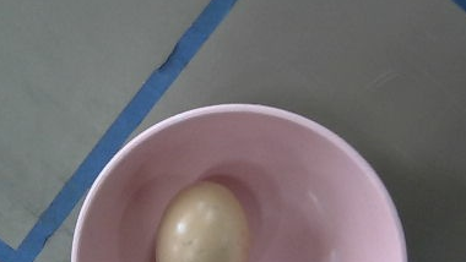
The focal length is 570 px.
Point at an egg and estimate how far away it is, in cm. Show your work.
Pixel: (204, 225)
Endpoints: (156, 245), (249, 245)
Span in pixels = 249 - 156 = 93 px
True span ≈ 4.4 cm
Distance from the camera = focal length · true span / span in pixels = 570 · 4.4 / 93 = 27.0 cm
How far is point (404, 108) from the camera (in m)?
0.275
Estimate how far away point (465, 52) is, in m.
0.272
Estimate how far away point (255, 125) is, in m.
0.232
